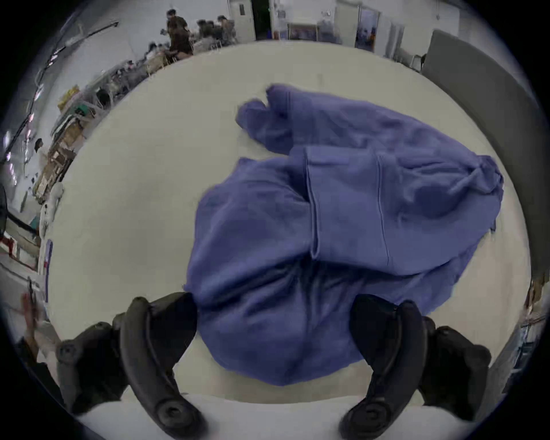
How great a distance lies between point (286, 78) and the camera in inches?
7.94

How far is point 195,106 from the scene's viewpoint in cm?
19.4

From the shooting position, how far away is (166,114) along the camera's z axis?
198 mm

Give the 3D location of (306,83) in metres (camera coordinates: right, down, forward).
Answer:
(0.051, -0.219, 0.196)

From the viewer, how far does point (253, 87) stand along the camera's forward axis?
197 millimetres

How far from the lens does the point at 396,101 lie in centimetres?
18.1

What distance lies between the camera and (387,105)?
183 millimetres

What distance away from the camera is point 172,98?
22.0 cm

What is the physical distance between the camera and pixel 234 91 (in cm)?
19.7

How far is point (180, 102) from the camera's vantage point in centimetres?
20.6
